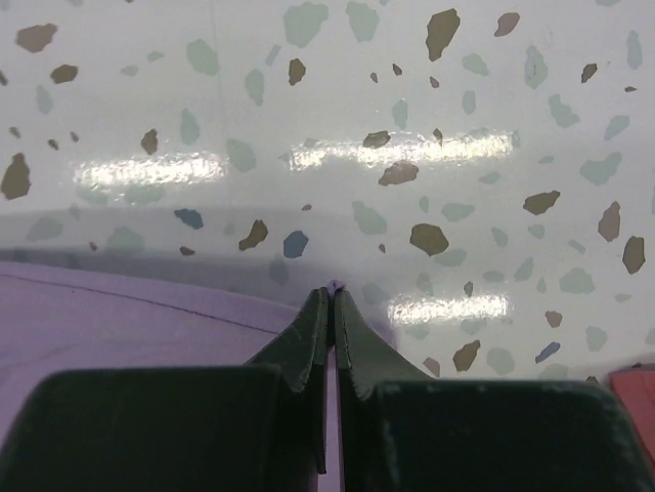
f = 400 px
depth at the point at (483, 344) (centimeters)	22
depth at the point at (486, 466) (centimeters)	3
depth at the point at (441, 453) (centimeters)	3
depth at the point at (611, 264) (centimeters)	22
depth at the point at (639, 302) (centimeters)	22
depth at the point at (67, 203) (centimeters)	21
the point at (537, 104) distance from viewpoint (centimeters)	20
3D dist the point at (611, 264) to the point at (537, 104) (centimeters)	10
